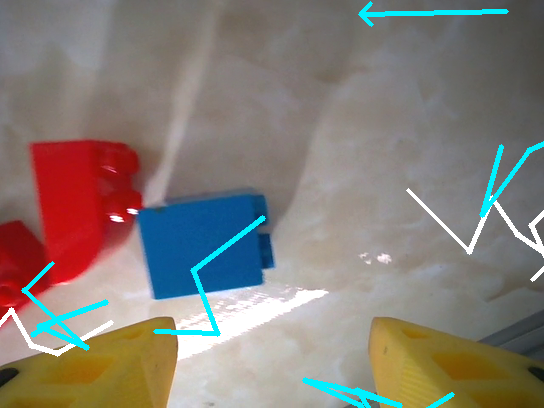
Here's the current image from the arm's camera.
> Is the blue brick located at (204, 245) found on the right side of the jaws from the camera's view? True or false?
false
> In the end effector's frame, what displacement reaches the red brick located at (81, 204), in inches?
left 2.5 in, up 1.0 in and forward 1.2 in
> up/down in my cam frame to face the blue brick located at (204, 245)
up
